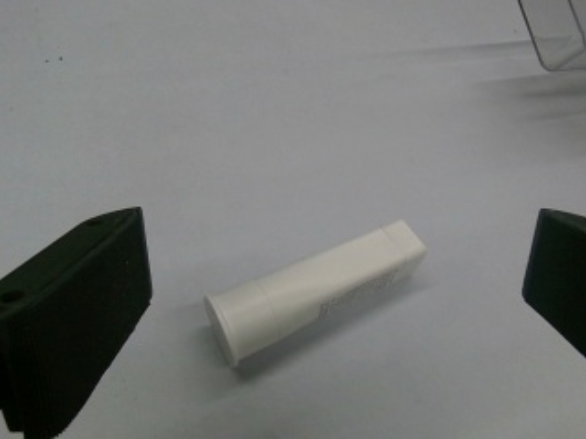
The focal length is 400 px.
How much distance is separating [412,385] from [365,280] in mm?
44

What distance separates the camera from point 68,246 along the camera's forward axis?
0.074 metres

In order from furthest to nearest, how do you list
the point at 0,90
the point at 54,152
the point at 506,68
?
the point at 506,68
the point at 0,90
the point at 54,152

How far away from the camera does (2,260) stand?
16.9cm

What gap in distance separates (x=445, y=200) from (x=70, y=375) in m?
0.188

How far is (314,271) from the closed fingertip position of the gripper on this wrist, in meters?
0.043

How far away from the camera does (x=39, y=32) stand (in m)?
0.267

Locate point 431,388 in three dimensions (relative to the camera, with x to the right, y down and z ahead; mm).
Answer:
(54, 66, 151)

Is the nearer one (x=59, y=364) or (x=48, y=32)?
(x=59, y=364)

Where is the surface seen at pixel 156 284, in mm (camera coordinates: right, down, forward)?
(-57, 27, 168)

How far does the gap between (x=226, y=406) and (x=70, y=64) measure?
0.740 ft

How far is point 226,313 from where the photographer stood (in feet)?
0.453

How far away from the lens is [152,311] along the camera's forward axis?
0.528ft

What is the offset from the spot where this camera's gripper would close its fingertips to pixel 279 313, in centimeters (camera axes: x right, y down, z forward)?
(-2.0, 2.7, 3.1)

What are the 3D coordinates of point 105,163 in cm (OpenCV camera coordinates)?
(-9.5, -2.8, 20.4)

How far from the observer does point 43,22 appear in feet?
0.895

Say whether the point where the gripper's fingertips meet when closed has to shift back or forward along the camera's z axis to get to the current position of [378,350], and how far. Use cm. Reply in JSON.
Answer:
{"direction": "forward", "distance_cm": 4.6}

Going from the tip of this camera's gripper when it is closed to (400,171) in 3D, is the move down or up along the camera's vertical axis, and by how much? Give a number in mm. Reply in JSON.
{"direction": "up", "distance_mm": 34}

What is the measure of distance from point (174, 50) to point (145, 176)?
114mm

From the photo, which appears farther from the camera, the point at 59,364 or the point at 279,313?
the point at 279,313

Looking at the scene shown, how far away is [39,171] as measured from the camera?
0.650ft

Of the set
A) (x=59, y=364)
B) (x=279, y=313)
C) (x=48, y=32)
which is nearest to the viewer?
(x=59, y=364)

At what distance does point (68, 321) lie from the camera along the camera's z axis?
0.218ft

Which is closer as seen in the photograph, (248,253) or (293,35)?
(248,253)

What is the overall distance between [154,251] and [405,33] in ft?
0.842

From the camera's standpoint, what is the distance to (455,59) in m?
0.292

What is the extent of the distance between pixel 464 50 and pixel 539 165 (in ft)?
0.403
